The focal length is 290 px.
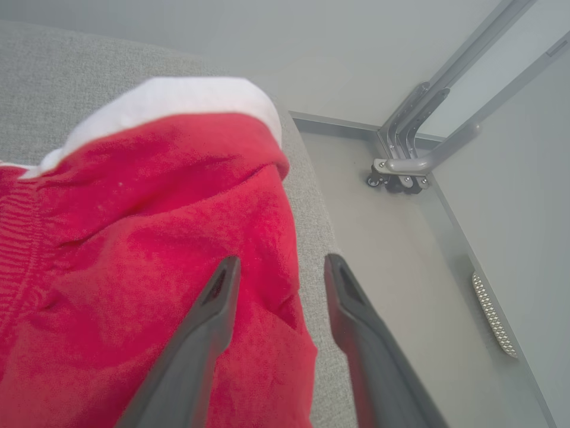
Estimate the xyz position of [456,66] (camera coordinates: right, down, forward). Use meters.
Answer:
(0.400, -0.344, 0.713)

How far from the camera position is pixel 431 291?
74.8 cm

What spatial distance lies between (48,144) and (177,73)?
12.4cm

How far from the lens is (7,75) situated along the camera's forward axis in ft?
0.584

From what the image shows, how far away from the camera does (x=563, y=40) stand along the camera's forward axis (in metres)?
0.563

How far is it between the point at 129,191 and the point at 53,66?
147 mm

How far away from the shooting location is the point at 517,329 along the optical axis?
633 millimetres

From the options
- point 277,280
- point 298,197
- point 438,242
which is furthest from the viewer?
point 438,242

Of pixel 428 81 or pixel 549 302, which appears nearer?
pixel 549 302

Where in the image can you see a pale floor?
[408,249]

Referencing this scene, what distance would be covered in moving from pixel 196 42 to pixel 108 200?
0.513m

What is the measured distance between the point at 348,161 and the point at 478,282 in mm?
486

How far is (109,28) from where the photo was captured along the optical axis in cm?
48.0

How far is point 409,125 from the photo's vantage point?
0.897 metres

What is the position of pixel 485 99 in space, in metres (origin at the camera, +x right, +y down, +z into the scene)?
(0.470, -0.268, 0.710)

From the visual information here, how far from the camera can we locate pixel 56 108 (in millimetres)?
179

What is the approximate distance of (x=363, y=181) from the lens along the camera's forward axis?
84.2cm

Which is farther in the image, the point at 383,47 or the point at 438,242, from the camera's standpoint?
the point at 438,242
